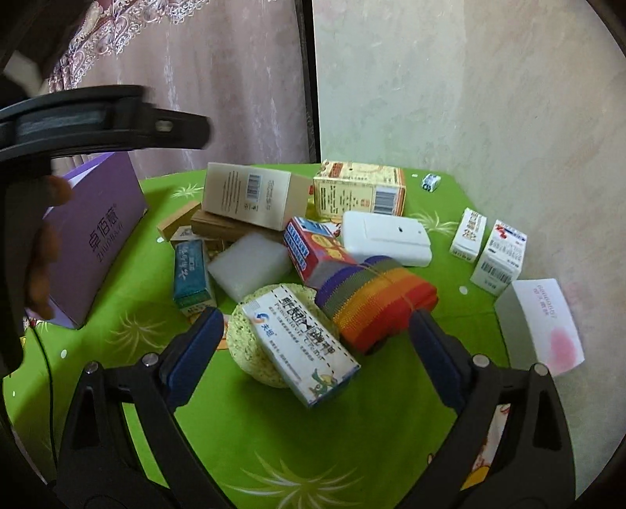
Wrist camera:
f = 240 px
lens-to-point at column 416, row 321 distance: 95 mm
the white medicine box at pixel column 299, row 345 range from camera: 112 mm
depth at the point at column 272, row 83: 482 mm
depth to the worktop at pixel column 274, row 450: 105 mm
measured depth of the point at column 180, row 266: 182 mm
